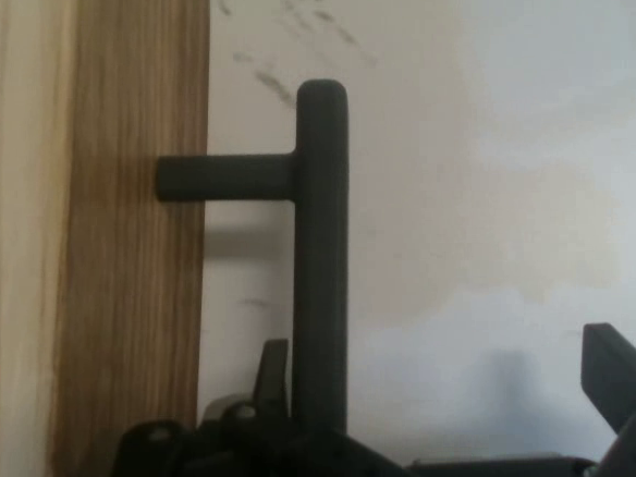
### I want to know how far the spot at (471,139) is from the camera.
1. 457 mm
2. 829 mm
3. 139 mm
4. 252 mm
4

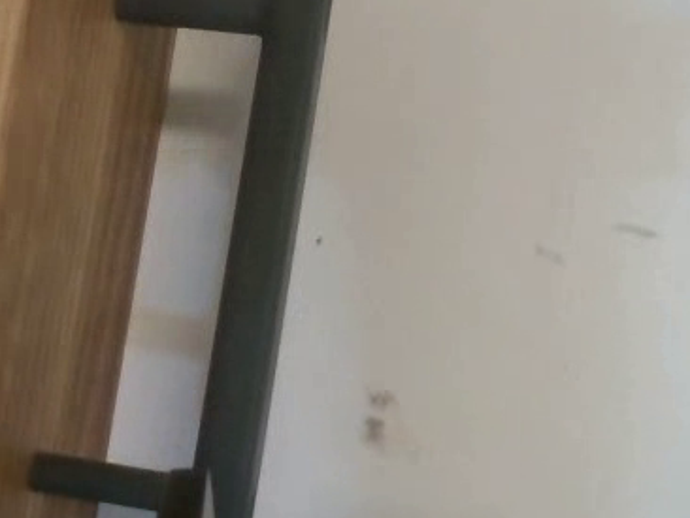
### I want to know how far the long black bar handle at pixel (259,223) is from the camera.
1. 1087 mm
2. 444 mm
3. 284 mm
4. 695 mm
3

